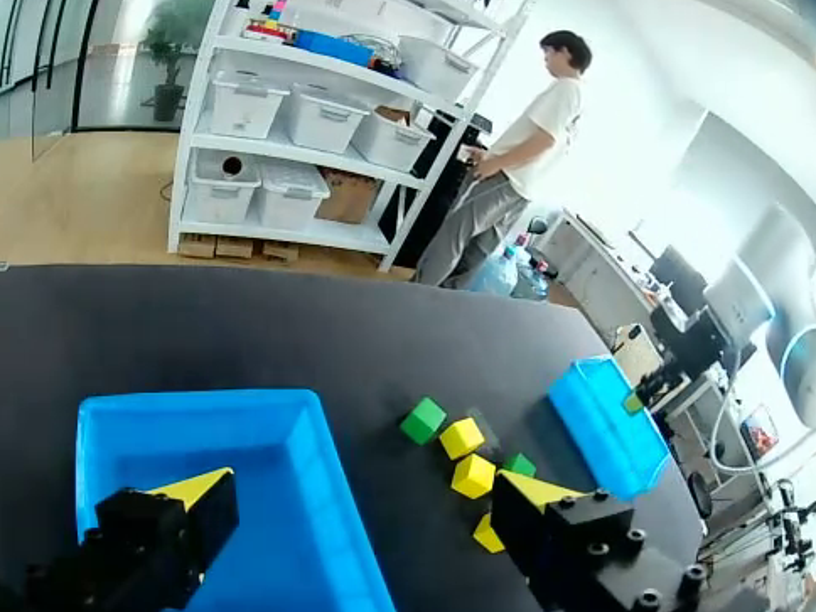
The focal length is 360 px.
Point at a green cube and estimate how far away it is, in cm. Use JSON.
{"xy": [424, 422], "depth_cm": 33.4}
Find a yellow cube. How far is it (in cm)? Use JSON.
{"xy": [472, 477], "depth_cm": 30.8}
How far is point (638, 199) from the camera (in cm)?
252.9
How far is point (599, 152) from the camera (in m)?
2.23
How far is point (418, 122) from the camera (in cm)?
163.1
